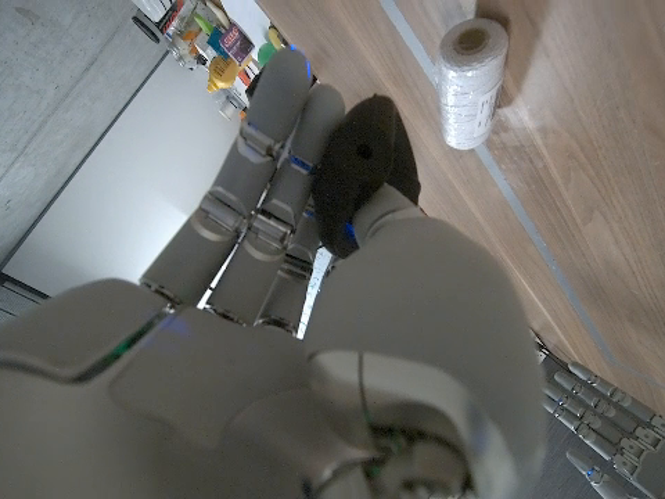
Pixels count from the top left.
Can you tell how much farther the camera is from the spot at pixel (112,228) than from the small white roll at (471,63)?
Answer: 1.746 metres
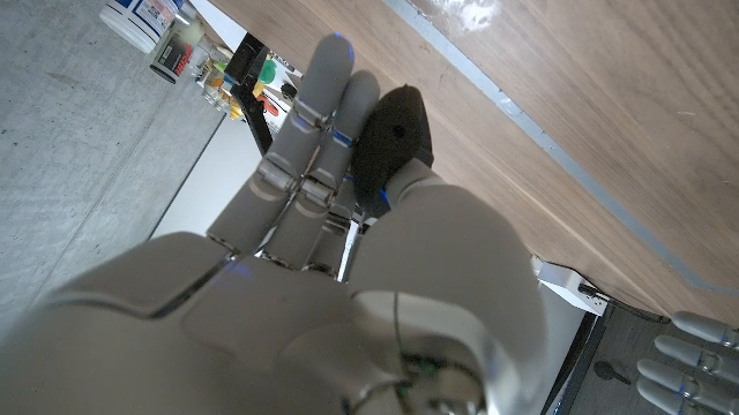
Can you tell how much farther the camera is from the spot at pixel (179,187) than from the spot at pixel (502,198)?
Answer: 1.493 metres
